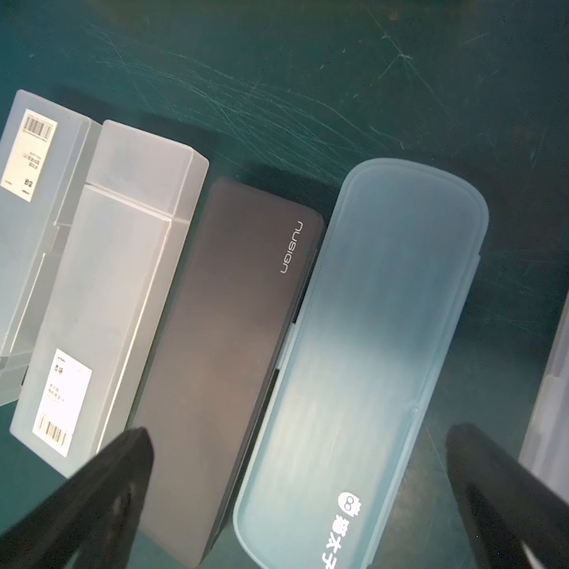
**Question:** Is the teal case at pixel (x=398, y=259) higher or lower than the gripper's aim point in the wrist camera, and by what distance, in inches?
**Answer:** Up: 0.8 inches.

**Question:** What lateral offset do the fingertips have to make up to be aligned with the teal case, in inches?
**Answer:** Right: 2.1 inches.

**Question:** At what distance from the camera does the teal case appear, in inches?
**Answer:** 6.5 inches.

